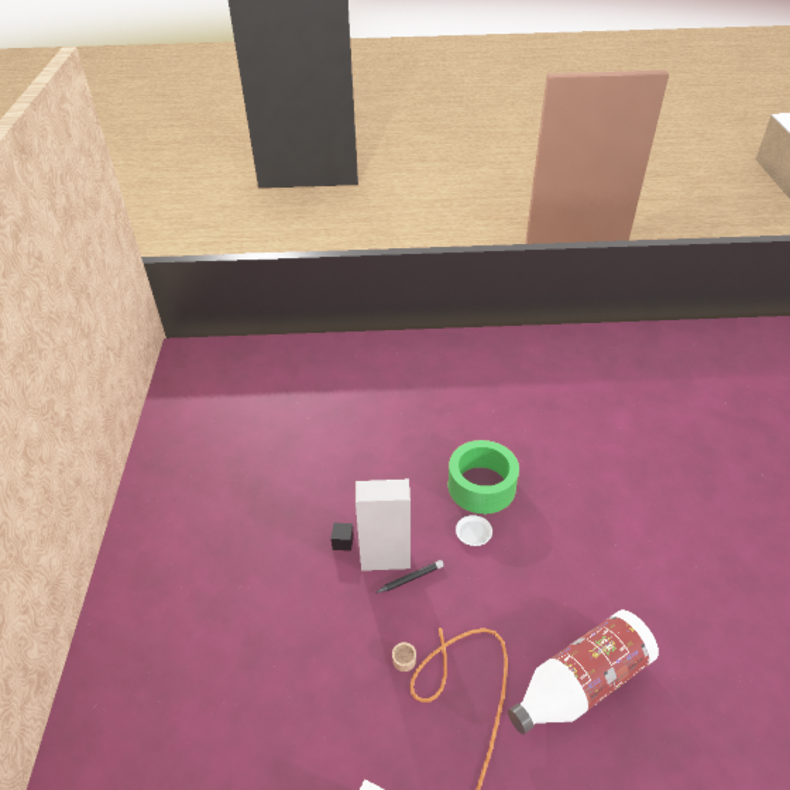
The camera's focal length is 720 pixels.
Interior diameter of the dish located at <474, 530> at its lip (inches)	1.9 in
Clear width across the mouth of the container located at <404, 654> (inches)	1.0 in
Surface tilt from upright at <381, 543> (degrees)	0°
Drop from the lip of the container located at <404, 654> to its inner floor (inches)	0.5 in
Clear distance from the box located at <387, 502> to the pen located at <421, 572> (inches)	0.4 in
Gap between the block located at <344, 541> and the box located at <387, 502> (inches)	0.6 in
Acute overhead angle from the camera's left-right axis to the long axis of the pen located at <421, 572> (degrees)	26°
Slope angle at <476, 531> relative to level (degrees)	1°
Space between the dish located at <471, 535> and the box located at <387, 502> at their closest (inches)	2.8 in
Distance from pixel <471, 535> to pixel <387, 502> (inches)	7.8 in
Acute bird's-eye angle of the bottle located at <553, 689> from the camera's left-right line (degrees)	33°
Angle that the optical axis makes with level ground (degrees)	44°
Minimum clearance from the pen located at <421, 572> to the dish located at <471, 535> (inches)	1.7 in
